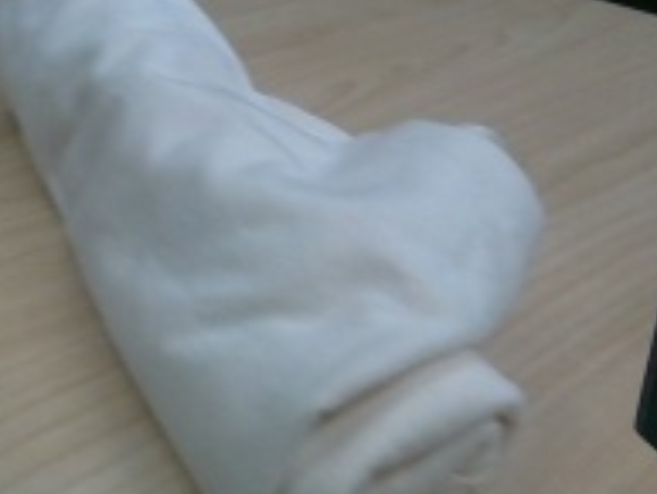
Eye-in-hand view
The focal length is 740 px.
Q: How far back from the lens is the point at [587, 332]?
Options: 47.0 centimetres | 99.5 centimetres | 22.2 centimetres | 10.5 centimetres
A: 22.2 centimetres
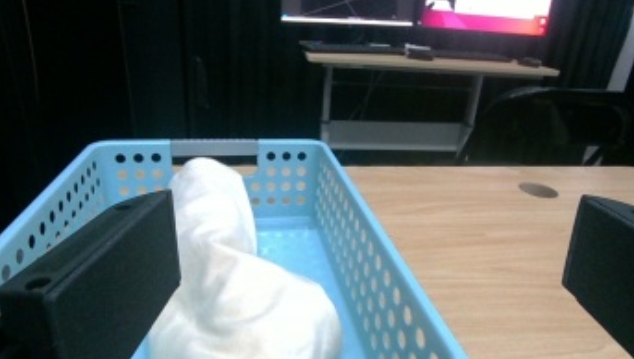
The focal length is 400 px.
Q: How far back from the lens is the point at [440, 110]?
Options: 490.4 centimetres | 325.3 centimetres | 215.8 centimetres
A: 215.8 centimetres
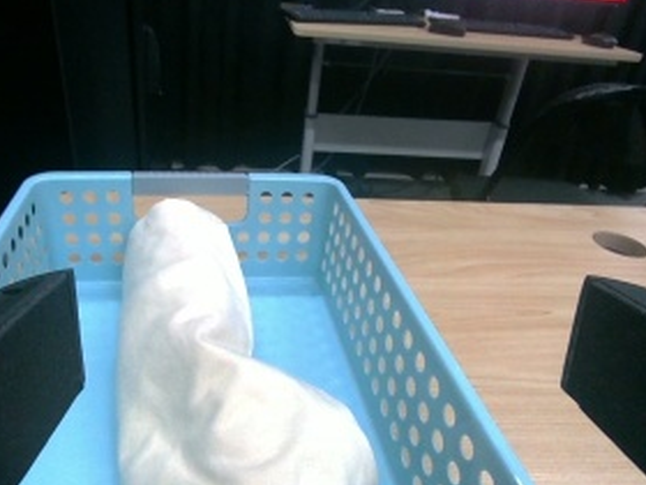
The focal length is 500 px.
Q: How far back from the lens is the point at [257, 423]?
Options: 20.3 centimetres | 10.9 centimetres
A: 20.3 centimetres
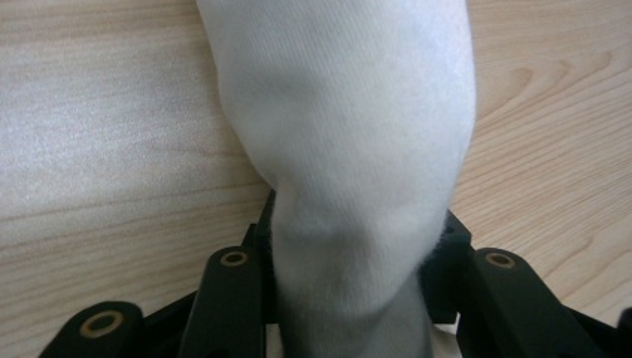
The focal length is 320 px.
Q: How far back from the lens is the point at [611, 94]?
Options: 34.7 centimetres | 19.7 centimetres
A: 19.7 centimetres
